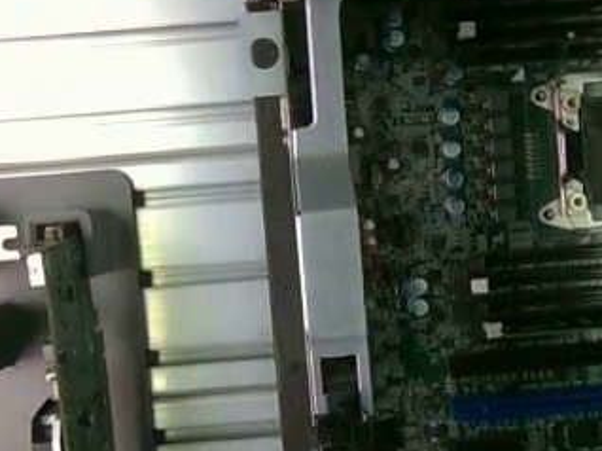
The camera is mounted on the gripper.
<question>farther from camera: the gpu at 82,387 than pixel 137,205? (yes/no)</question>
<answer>No</answer>
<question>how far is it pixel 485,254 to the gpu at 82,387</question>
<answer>Approx. 0.189 m</answer>
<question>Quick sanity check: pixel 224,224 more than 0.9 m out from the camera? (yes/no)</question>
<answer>No</answer>
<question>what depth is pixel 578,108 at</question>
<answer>Approx. 0.343 m</answer>
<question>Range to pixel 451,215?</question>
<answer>Approx. 0.349 m</answer>
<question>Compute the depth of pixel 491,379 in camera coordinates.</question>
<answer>Approx. 0.351 m</answer>
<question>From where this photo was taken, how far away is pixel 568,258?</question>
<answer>Approx. 0.348 m</answer>
